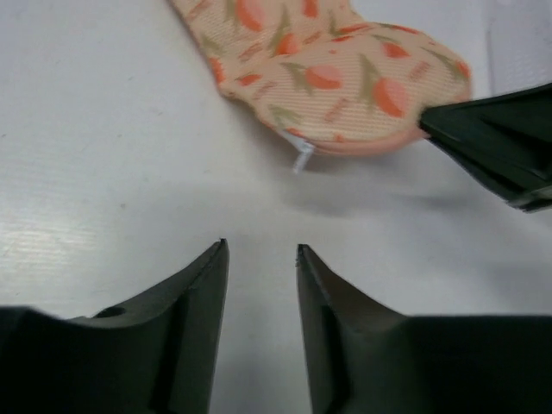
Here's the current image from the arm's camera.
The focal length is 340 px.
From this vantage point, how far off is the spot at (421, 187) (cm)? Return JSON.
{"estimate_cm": 35.8}

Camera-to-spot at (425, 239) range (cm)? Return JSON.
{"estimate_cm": 33.9}

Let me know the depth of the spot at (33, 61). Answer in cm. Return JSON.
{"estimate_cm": 22.3}

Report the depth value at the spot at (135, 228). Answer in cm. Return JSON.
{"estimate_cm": 22.3}

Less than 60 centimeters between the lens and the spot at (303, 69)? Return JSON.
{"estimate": true}

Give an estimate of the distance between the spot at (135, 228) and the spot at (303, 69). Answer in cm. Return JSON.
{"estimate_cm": 16.0}

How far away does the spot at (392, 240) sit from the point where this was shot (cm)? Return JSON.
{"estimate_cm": 31.9}

